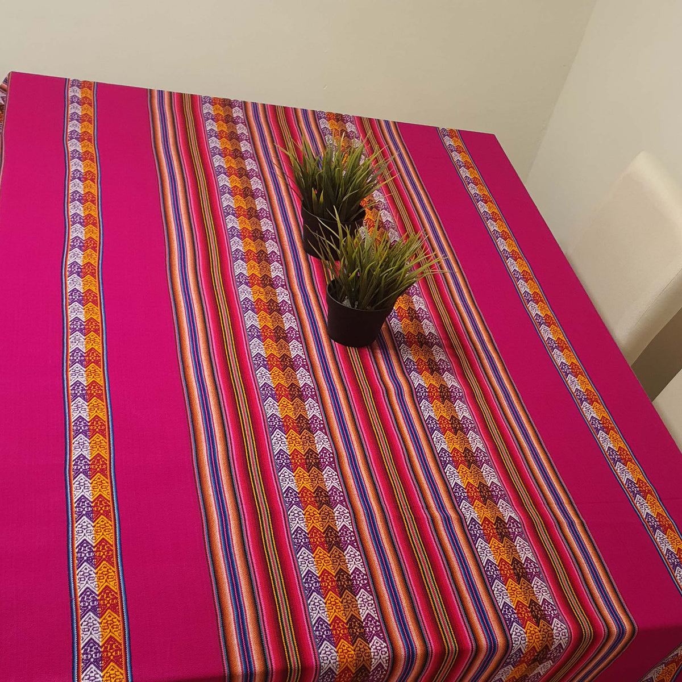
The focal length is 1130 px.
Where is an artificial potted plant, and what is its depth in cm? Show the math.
Location: (367, 279)
Opposite edges: (332, 340), (412, 233)
Size in the image = sqrt((412 - 332)^2 + (340 - 233)^2) = 134 px
Real size: about 17.9 cm
Depth = focal length * real size / size in the image = 1130 * 17.9 / 134 = 150.9 cm
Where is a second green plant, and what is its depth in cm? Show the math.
Location: (333, 187)
Opposite edges: (310, 253), (349, 140)
Size in the image = sqrt((349 - 310)^2 + (253 - 140)^2) = 120 px
Real size: about 17.8 cm
Depth = focal length * real size / size in the image = 1130 * 17.8 / 120 = 167.6 cm
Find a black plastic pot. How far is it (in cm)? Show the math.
Location: (352, 321)
Opposite edges: (327, 311), (378, 333)
Size in the image = sqrt((378 - 327)^2 + (333 - 311)^2) = 56 px
Real size: about 7.6 cm
Depth = focal length * real size / size in the image = 1130 * 7.6 / 56 = 153.4 cm
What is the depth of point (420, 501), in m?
1.384
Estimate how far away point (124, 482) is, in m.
1.326
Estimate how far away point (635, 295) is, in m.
1.832
